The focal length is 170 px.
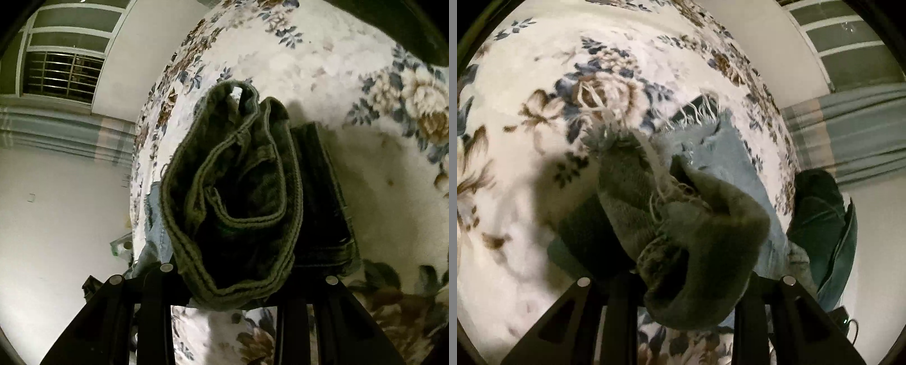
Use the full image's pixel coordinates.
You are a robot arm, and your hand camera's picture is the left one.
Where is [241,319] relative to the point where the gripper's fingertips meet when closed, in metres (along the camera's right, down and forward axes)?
(0.025, 0.144, 0.060)

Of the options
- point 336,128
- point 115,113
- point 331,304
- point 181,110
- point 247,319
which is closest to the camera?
point 331,304

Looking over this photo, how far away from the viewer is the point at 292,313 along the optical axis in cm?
4.8

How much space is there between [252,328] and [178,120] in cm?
49.5

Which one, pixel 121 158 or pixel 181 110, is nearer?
pixel 181 110

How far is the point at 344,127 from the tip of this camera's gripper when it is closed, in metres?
0.160

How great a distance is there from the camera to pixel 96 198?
153.1cm

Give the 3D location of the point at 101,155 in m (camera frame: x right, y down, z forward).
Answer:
(-1.299, -0.365, 1.470)

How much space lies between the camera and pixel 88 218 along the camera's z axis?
1.388m

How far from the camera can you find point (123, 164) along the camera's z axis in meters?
1.684

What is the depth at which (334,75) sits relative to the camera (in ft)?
0.474

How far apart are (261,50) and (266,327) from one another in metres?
0.438

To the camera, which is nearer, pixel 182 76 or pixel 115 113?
pixel 182 76

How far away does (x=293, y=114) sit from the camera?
186 millimetres

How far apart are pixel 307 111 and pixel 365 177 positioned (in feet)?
0.341

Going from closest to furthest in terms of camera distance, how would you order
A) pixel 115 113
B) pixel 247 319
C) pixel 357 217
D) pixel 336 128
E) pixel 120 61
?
pixel 357 217, pixel 336 128, pixel 247 319, pixel 120 61, pixel 115 113

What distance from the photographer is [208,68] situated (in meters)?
0.366

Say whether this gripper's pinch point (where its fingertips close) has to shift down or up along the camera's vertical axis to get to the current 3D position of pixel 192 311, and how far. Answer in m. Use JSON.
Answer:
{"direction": "down", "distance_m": 0.203}

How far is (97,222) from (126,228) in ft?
1.109

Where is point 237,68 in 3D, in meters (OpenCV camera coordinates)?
(0.028, -0.241, 0.281)

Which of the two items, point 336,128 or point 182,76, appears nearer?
point 336,128

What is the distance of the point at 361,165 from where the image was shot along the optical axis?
4.79 inches

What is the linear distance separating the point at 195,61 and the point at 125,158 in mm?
1526

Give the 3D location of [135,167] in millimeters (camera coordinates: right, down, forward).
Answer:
(-472, -122, 828)

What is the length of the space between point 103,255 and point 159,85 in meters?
1.596

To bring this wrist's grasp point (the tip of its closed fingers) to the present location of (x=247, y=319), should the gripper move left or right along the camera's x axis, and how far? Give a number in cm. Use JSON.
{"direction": "right", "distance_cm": 3.1}

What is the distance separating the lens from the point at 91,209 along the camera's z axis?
1443 millimetres
